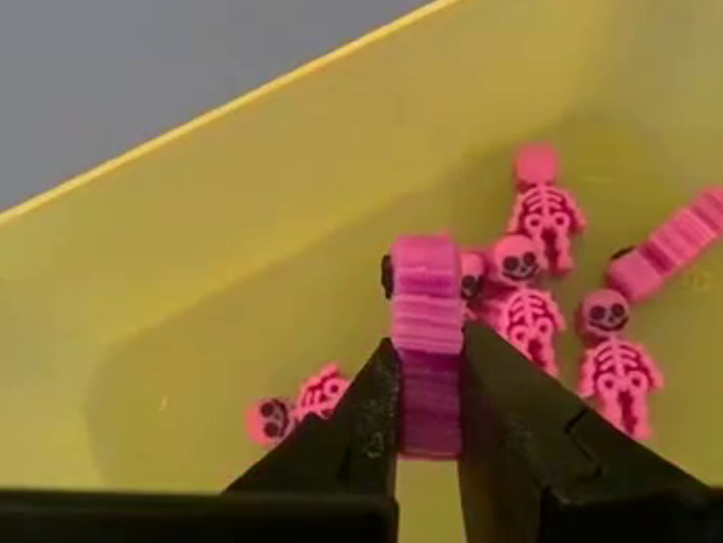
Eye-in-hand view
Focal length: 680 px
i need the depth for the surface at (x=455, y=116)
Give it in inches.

about 6.5 inches

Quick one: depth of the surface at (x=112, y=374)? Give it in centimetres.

about 17.7 centimetres

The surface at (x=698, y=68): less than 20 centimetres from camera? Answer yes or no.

yes

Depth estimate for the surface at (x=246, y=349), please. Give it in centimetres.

about 17.6 centimetres

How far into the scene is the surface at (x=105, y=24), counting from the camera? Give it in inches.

about 8.6 inches

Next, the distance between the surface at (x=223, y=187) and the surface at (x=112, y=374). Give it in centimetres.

about 6.6 centimetres

